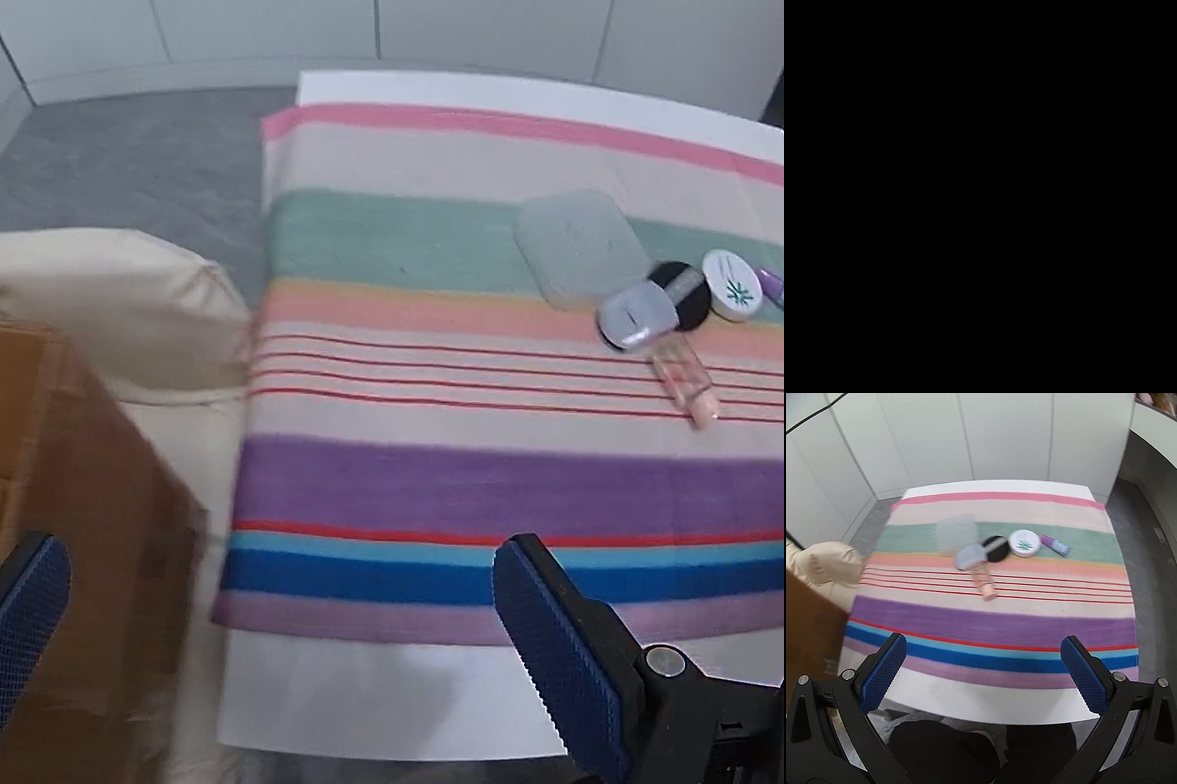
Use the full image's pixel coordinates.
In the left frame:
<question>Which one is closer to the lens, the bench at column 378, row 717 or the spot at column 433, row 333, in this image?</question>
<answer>bench at column 378, row 717</answer>
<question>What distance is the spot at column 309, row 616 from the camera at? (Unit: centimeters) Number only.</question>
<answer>29.2</answer>
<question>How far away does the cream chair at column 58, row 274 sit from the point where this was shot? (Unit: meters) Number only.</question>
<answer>0.304</answer>
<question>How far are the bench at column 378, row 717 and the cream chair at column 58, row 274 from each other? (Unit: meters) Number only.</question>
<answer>0.316</answer>
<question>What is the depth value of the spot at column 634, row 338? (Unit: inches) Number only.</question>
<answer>14.3</answer>
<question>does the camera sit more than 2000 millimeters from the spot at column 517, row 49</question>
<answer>nope</answer>
